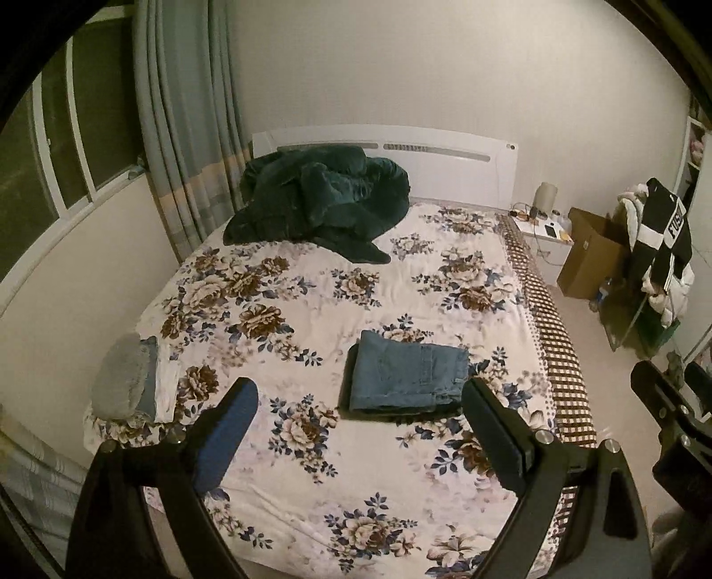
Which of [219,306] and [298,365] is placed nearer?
[298,365]

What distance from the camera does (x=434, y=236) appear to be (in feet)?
4.500

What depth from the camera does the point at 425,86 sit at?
129.9cm

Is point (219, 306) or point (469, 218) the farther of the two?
point (469, 218)

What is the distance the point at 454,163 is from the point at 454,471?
1.752 m

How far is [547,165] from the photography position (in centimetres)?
142.7

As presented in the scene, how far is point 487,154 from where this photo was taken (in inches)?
58.64

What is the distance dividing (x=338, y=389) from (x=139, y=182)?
150.1cm

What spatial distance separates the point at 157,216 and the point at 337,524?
5.621 feet

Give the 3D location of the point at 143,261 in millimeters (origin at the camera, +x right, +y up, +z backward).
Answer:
(-1211, 224, -1209)

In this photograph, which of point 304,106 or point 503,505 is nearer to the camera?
point 503,505

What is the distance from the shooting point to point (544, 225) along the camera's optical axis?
5.136ft

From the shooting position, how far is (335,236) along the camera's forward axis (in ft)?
4.153

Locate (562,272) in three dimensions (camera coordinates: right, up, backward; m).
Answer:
(1.706, 0.224, -1.743)

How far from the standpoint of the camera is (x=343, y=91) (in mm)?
1410

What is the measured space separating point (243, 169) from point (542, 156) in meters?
2.236

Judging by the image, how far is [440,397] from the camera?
634 millimetres
